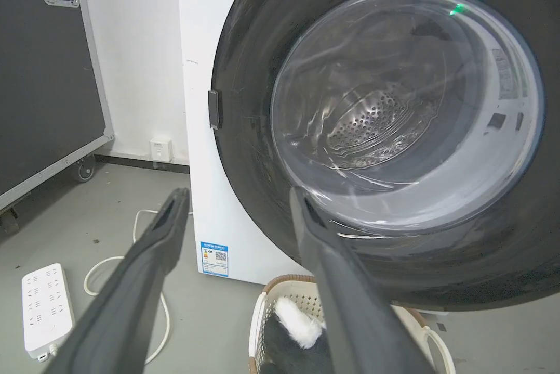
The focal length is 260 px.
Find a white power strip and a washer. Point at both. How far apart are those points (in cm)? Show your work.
White power strip: at (46, 300), depth ≈ 58.8 cm
Washer: at (387, 102), depth ≈ 40.8 cm
Gap in the image plane ≈ 81.5 cm
Depth gap = 58.8 − 40.8 = 18.0 cm
Total distance = √(gap in the image plane² + depth gap²) = √(81.5² + 18.0²) = 83.5 cm
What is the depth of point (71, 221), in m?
0.886
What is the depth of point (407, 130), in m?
0.421
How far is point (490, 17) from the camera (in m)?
0.313
